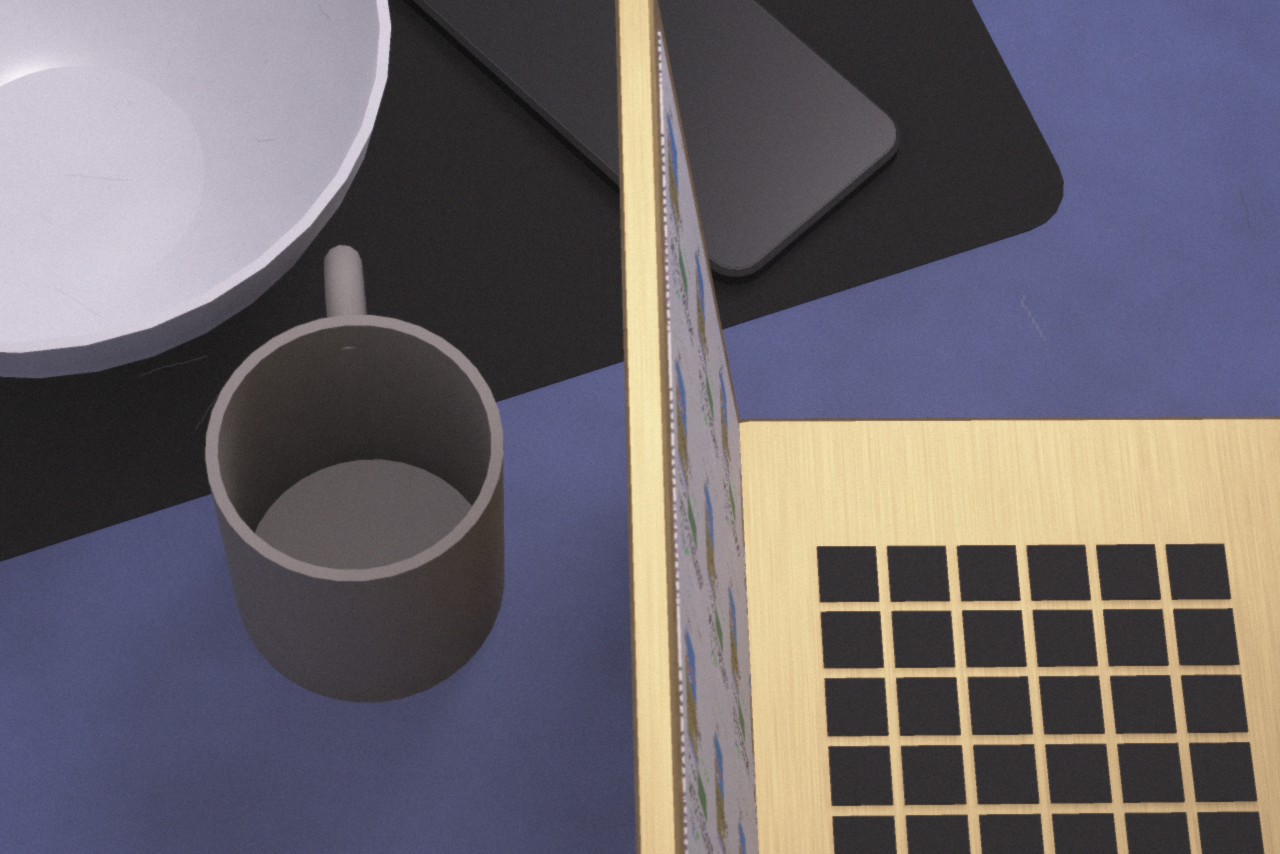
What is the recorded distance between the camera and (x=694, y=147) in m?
0.810

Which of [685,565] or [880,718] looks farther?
[880,718]

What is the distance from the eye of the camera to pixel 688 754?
522 mm

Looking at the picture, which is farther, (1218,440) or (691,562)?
(1218,440)

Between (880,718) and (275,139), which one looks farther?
(275,139)

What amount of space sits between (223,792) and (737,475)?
158 millimetres

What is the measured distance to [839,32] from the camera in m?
0.840

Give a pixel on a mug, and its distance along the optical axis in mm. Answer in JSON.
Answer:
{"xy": [360, 489], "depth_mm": 762}

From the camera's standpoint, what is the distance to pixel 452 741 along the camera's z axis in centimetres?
73.5

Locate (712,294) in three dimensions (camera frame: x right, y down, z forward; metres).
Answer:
(0.018, -0.033, 0.688)

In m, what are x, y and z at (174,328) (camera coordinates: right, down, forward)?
(-0.119, -0.025, 0.711)

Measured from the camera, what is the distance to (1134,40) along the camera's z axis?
0.844m

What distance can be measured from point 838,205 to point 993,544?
4.59 inches

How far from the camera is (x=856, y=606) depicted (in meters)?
0.744

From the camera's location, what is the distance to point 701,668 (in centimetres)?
56.8

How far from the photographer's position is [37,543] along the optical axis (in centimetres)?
75.5

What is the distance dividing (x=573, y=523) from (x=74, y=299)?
0.155 metres
